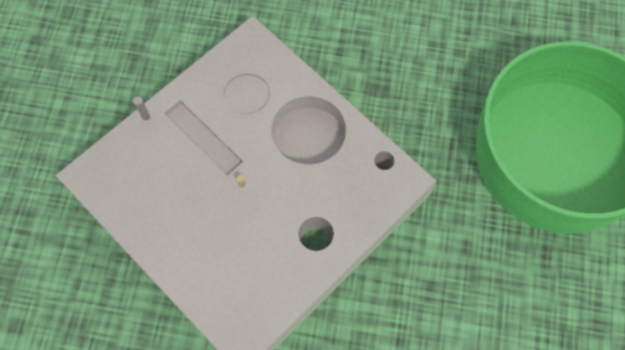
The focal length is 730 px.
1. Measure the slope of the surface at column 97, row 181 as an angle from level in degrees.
0
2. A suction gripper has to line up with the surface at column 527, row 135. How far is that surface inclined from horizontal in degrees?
0
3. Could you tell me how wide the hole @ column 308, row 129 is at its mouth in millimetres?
46
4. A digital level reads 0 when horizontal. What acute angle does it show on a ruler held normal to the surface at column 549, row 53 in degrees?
2
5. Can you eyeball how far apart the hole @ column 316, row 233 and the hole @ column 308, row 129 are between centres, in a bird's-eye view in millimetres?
66
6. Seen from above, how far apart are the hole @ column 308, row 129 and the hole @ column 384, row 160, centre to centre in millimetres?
50
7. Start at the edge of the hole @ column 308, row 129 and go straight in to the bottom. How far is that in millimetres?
17
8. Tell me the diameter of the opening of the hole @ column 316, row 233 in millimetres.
21
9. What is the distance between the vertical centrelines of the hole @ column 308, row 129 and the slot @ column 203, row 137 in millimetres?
64
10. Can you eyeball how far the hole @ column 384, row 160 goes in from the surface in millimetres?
23
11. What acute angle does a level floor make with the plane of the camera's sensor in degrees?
21
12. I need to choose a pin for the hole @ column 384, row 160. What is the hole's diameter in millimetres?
12
